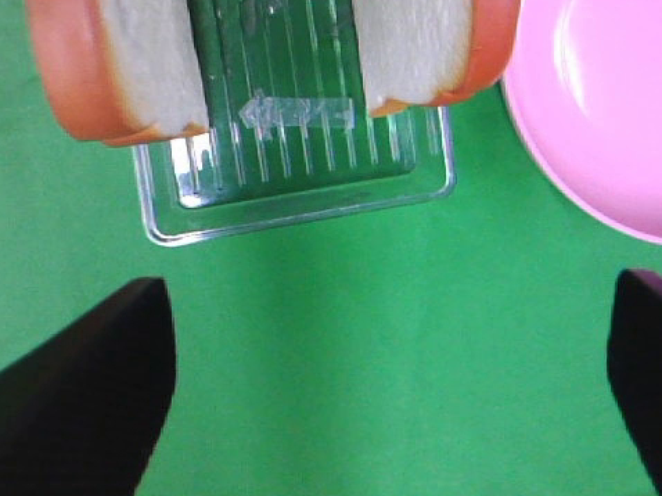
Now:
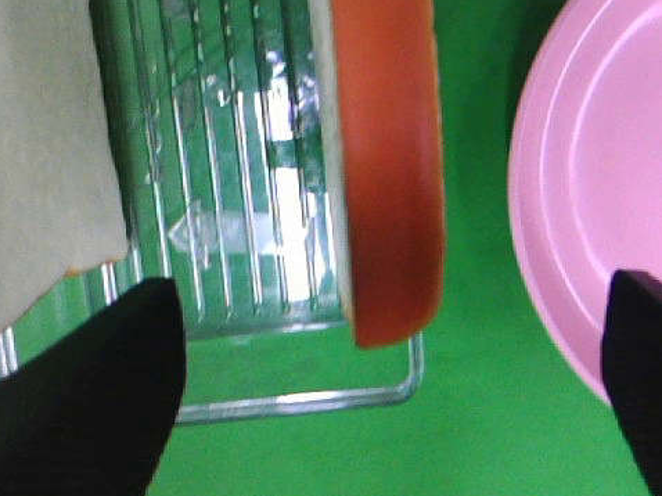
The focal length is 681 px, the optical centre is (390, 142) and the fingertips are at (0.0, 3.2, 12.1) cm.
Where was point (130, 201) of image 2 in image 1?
[207, 90]
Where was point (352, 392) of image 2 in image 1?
[398, 199]
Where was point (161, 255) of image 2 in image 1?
[231, 132]
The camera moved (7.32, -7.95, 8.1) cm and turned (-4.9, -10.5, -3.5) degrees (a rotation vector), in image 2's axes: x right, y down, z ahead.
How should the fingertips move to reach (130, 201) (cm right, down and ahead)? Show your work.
In image 1: (207, 90)
Lens distortion: small
Without the rotation = (207, 90) rotated by (4.9, 10.5, 3.5) degrees = (340, 26)
Parallax in x = 340 − 130 = 210 px
Pixels from centre = 340 − 390 = -50 px
Depth = (focal length × move right − pixels from centre × move ahead) / parallax = (681 × 7.32 − (-50) × 8.1) / 210 = (4984.92 − (-405)) / 210 = 5389.92 / 210 = 25.7 cm
Right of the camera = (x − centre x) × depth / focal length = (130 − 390) × 25.7 / 681 = -9.8 cm
Down from the camera = (y − centre y) × depth / focal length = (201 − 142) × 25.7 / 681 = 2.2 cm
Offset = (right, down, depth) − fingertips = (-9.8, 2.2, 25.7) − (0.0, 3.2, 12.1) = (-9.8, -1.0, 13.6) cm
Would the fingertips close on that exact spot? no
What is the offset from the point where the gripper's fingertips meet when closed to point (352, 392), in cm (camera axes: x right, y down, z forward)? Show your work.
In image 1: (398, 199)
Lens distortion: small
Without the rotation = (398, 199) rotated by (4.9, 10.5, 3.5) degrees = (522, 145)
Parallax in y = 145 − 392 = -247 px
Pixels from centre = 145 − 142 = 3 px
Depth = (focal length × move down − pixels from centre × move ahead) / parallax = (681 × (-7.95) − 3 × 8.1) / (-247) = (-5413.95 − 24.3) / (-247) = -5438.25 / (-247) = 22.0 cm
Right of the camera = (x − centre x) × depth / focal length = (352 − 390) × 22.0 / 681 = -1.2 cm
Down from the camera = (y − centre y) × depth / focal length = (392 − 142) × 22.0 / 681 = 8.1 cm
Offset = (right, down, depth) − fingertips = (-1.2, 8.1, 22.0) − (0.0, 3.2, 12.1) = (-1.2, 4.9, 9.9) cm
Would the fingertips close on that exact spot? no
